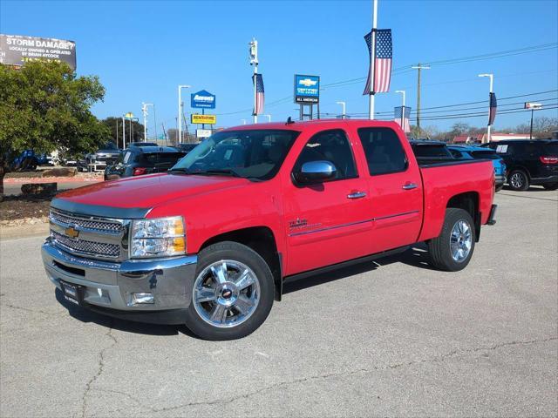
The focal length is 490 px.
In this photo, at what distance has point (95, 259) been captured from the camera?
13.3 ft

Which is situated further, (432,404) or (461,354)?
(461,354)

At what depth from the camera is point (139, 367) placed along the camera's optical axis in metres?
3.85

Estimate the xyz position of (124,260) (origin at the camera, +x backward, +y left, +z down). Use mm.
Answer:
(-3889, 1224, 410)

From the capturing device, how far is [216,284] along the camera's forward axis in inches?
167

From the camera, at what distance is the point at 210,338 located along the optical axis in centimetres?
429

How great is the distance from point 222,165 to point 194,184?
74 cm

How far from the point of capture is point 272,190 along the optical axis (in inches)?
178

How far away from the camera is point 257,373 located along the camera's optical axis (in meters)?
3.76

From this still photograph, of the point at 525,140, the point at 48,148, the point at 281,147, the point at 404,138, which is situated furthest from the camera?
the point at 525,140

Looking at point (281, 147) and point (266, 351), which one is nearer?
point (266, 351)

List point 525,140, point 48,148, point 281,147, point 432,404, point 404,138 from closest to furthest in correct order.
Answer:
point 432,404, point 281,147, point 404,138, point 48,148, point 525,140

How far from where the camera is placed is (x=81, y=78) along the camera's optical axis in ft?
36.7

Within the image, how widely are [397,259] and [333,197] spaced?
296 centimetres

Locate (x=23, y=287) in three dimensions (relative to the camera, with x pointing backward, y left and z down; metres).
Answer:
(-5.99, 3.11, 0.96)

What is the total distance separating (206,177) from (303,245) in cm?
117

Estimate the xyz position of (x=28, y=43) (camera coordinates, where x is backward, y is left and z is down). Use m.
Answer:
(-27.67, 14.11, -9.35)

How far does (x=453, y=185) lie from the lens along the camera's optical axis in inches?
251

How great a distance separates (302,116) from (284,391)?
33610 millimetres

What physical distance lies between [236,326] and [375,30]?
13.8 m

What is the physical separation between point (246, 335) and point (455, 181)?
358 cm

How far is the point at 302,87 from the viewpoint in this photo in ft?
111
